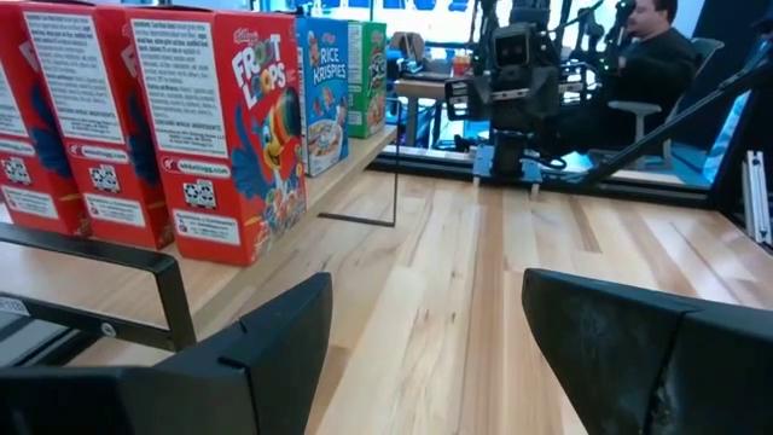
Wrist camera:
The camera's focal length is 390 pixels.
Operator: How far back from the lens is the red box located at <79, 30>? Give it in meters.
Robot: 0.165 meters
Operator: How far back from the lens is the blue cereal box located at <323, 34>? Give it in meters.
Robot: 0.300 meters
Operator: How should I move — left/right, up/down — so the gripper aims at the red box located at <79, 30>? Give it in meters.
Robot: Left 0.143 meters and up 0.075 meters
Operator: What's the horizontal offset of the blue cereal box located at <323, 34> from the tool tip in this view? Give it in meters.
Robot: Left 0.063 meters
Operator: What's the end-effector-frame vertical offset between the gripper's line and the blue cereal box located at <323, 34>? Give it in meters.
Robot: Up 0.088 meters
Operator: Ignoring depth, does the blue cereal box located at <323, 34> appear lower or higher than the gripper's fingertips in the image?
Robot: Higher
